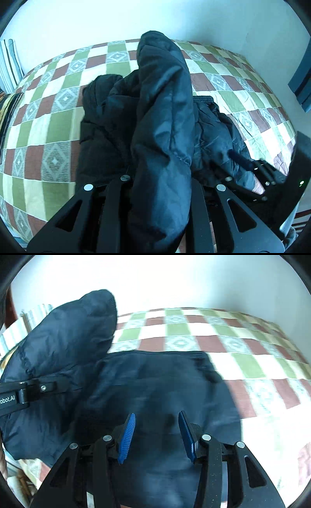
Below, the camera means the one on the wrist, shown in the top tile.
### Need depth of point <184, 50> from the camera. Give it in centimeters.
Roughly 54.9 cm.

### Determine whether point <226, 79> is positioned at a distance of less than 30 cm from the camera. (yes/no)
no

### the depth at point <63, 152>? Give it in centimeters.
It's 23.1 cm away.

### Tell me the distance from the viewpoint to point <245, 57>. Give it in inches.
It's roughly 29.2 in from the lens.

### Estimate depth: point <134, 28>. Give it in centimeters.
Estimated at 52.7 cm.

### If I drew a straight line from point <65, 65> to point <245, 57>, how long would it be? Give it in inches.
Somewhere around 53.9 in.

